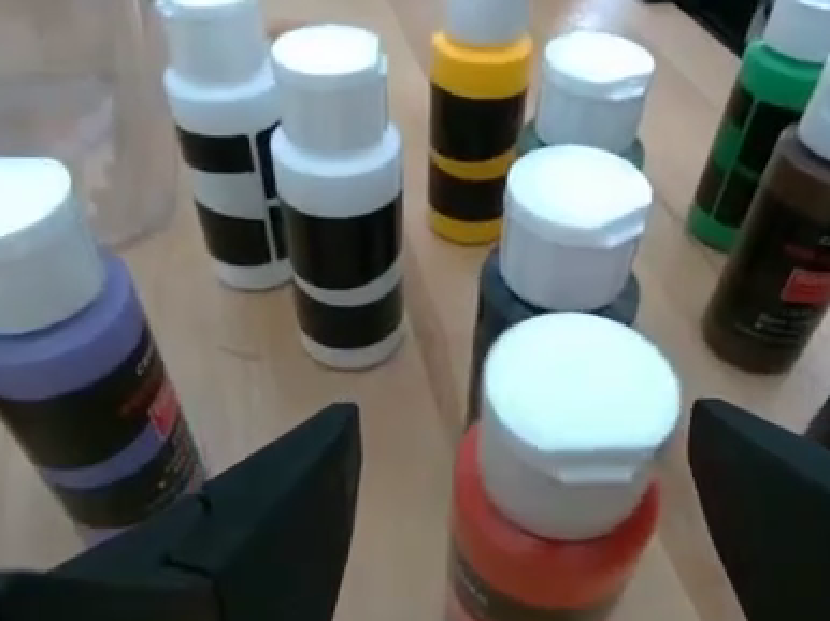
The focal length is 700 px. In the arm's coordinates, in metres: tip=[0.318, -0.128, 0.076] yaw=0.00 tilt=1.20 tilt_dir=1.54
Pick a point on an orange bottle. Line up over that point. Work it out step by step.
Orange bottle: pixel (553, 497)
Where the gripper would land: (521, 425)
Offset right in the image ≈ 0.003 m
Offset up in the image ≈ -0.016 m
Image right, in the arm's axes = (cos(yaw), sin(yaw)) = (cos(0.00), sin(0.00)) = (1.000, 0.000)
Image up, in the arm's axes = (-sin(yaw), cos(yaw)) = (0.000, 1.000)
Move = offset right · image right + offset up · image up = 0.003 · (1.000, 0.000) + (-0.016) · (0.000, 1.000) = (0.003, -0.016) m
Goal = tip + move = (0.318, -0.128) + (0.003, -0.016) = (0.321, -0.144) m
Distance to move = √(0.003² + (-0.016)²) = 0.016 m
Lined up already (within 0.02 m)? 0.016 < 0.02, so yes
